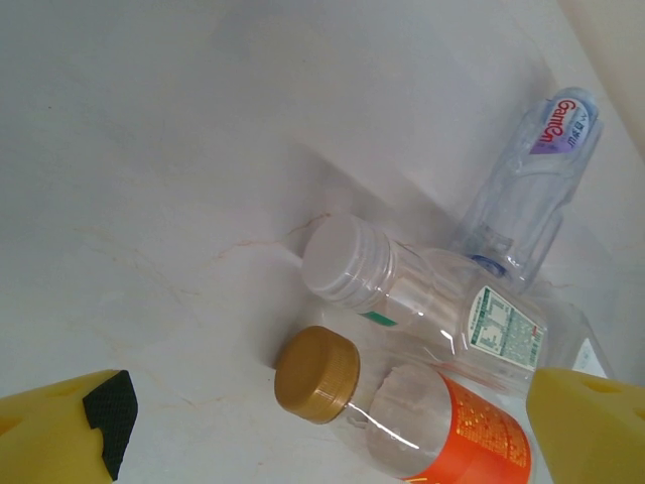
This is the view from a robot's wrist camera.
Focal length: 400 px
**How far apart sideways are the gripper tips and the white cap @ column 348, row 254, and in what direction?**
0.8 centimetres to the right

**Along the line the hand is pointing, how far ahead of the fingertips does the white cap @ column 348, row 254 lie?**
about 7.8 centimetres

